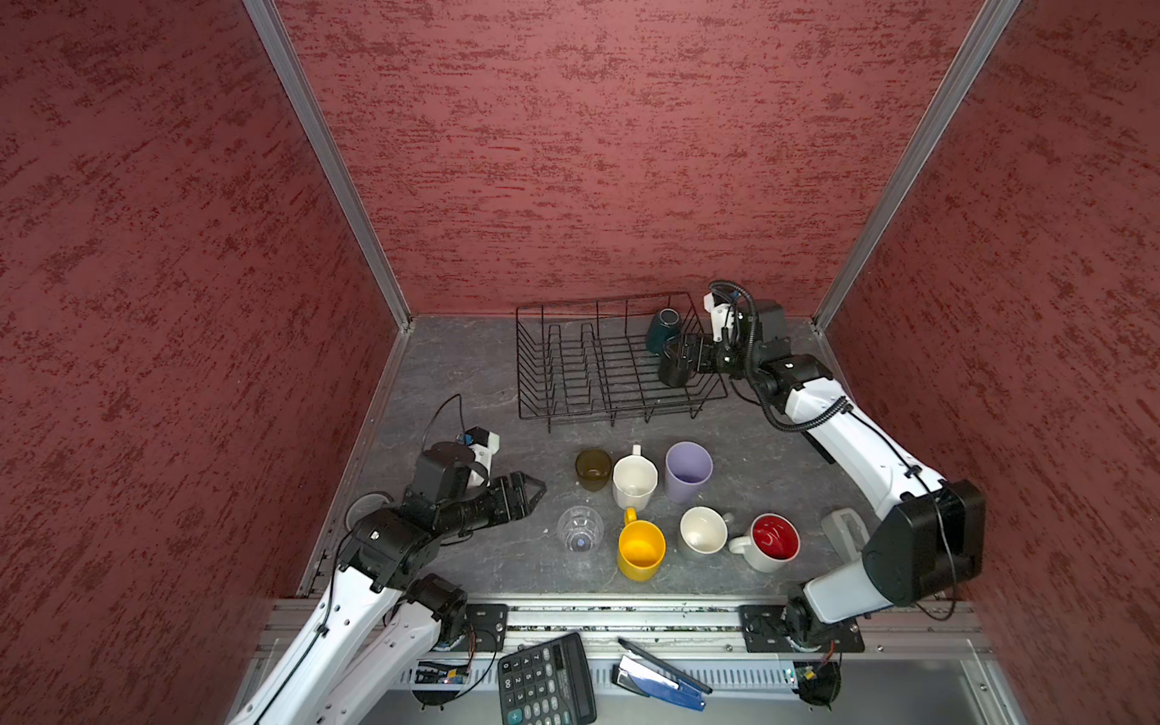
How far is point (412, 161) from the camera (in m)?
0.925
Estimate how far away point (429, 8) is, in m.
0.721
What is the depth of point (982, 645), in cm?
75.4
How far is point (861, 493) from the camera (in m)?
0.502
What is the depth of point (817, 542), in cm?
85.7
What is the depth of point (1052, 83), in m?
0.653
